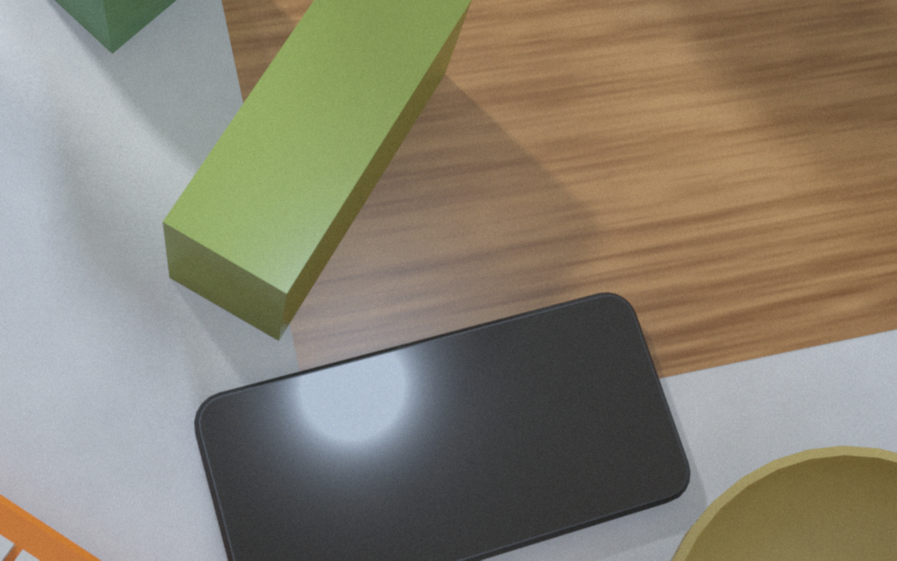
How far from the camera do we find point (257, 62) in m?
0.46

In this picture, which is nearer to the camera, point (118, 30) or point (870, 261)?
point (118, 30)

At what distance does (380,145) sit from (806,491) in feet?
0.58

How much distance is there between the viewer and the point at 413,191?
1.484 ft

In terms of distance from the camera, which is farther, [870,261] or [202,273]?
[870,261]

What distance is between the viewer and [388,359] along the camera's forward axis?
16.71 inches

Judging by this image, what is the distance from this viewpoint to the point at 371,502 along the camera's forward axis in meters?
0.41

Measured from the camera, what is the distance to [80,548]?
38.8 centimetres

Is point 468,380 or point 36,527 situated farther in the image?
point 468,380

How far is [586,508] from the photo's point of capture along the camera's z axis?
1.380 feet

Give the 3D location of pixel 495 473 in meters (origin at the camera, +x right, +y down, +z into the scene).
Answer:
(0.015, 0.062, 0.419)

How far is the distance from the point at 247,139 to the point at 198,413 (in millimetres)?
88

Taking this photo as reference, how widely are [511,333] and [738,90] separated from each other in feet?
0.44

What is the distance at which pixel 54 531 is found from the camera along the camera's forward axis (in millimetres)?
388

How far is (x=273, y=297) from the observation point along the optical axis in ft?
1.27

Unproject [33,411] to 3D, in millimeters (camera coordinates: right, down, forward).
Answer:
(-129, 41, 410)

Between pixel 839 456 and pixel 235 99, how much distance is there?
0.23m
